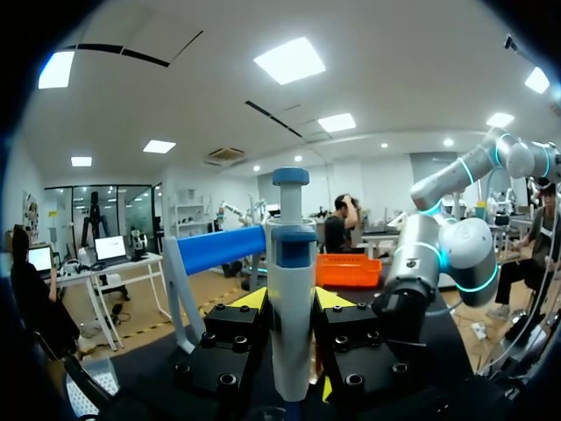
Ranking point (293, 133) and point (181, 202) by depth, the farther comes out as point (181, 202).
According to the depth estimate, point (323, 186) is 5.67 meters from the camera.
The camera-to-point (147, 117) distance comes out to 1.83 meters.
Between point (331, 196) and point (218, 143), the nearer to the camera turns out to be point (218, 143).
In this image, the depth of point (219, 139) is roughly 3.25 meters.
